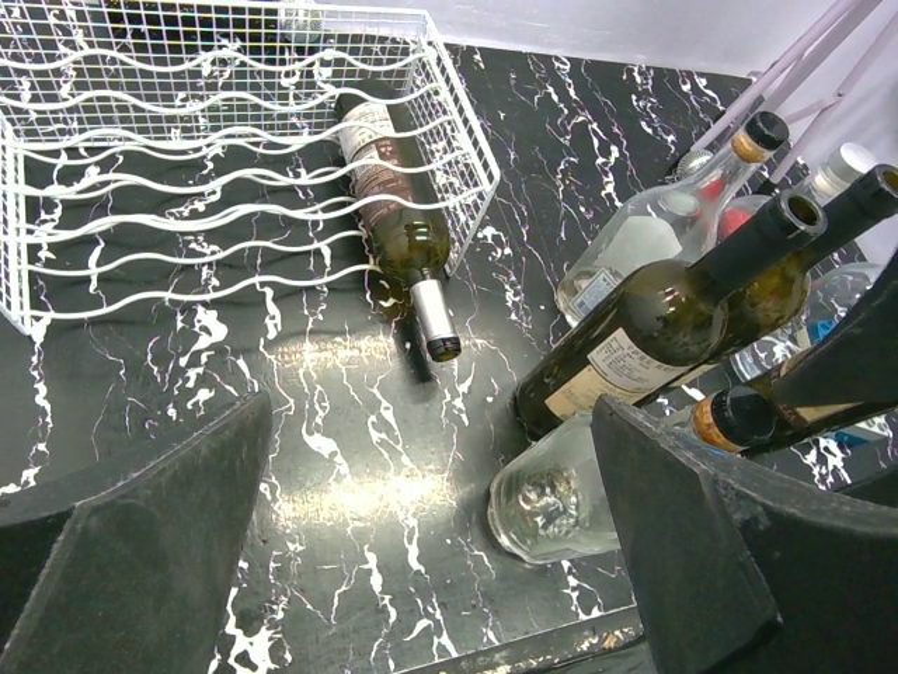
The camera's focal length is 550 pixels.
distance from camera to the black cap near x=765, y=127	37.4 cm
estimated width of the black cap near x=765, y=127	2.9 cm
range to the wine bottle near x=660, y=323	34.5 cm
